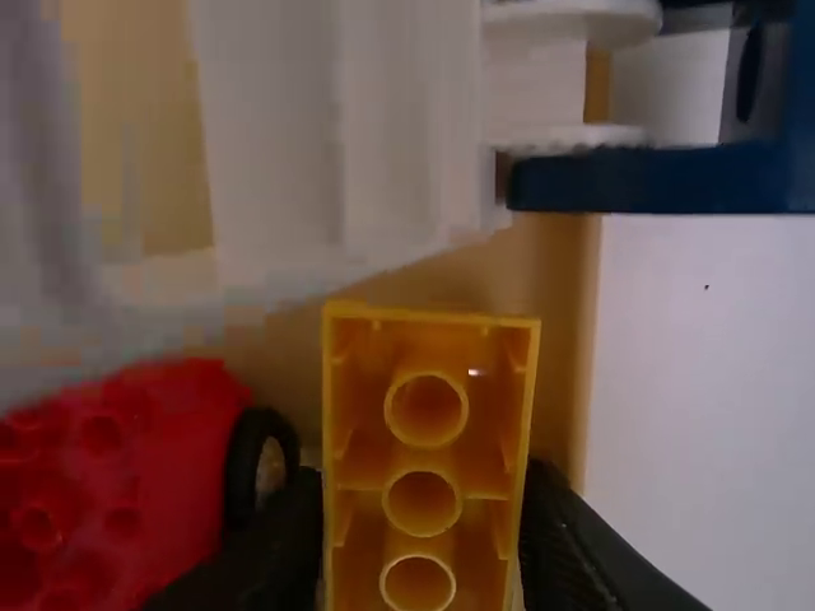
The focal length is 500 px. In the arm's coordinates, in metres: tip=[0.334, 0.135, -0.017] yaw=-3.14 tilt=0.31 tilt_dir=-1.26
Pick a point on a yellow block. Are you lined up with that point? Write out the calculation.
Yellow block: pixel (427, 439)
Where the gripper would land: (420, 490)
Gap right in the image ~ 0.002 m
Gap up in the image ~ 0.017 m
Image right, in the arm's axes = (cos(yaw), sin(yaw)) = (cos(-3.14), sin(-3.14)) = (-1.000, -0.002)
Image up, in the arm's axes = (-sin(yaw), cos(yaw)) = (0.002, -1.000)
Move = gap right * image right + gap up * image up = 0.002 * (-1.000, -0.002) + 0.017 * (0.002, -1.000) = (-0.002, -0.017) m
Goal = tip + move = (0.334, 0.135) + (-0.002, -0.017) = (0.332, 0.118) m
Length of the move = sqrt((-0.002)**2 + (-0.017)**2) = 0.017 m
Lined up (within 0.02 m)? 0.017 < 0.02, so yes
